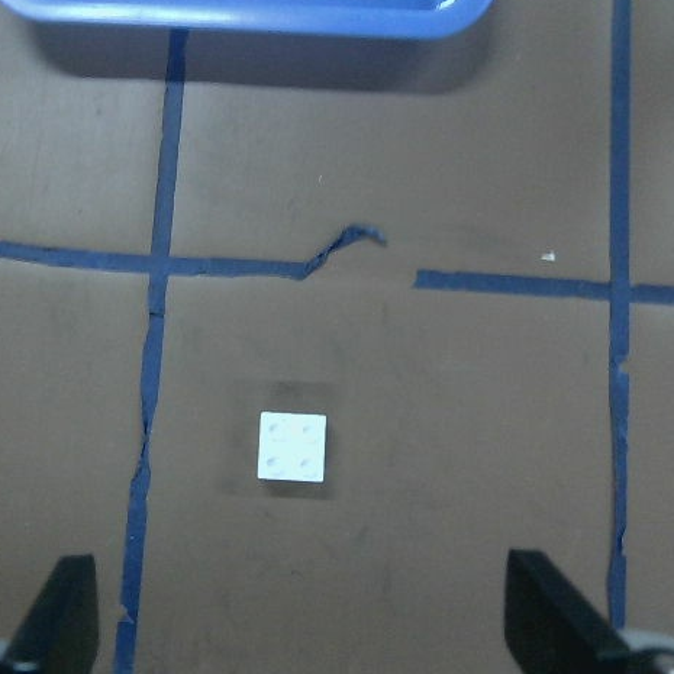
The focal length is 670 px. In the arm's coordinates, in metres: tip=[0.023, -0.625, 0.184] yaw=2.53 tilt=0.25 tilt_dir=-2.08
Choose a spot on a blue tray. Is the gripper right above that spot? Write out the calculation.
Blue tray: at (381, 7)
Going straight down, the gripper lands at: (284, 496)
Gap right in the image ≈ 0.060 m
Gap up in the image ≈ 0.262 m
Image right, in the arm's axes = (cos(yaw), sin(yaw)) = (cos(2.53), sin(2.53)) = (-0.819, 0.574)
Image up, in the arm's axes = (-sin(yaw), cos(yaw)) = (-0.574, -0.819)
Move = gap right × image right + gap up × image up = 0.060 × (-0.819, 0.574) + 0.262 × (-0.574, -0.819) = (-0.200, -0.180) m
New position = tip + move = (0.023, -0.625) + (-0.200, -0.180) = (-0.177, -0.805) m
Distance to move = √((-0.200)² + (-0.180)²) = 0.269 m
Lined up (within 0.02 m)? 0.269 ≥ 0.02, so no
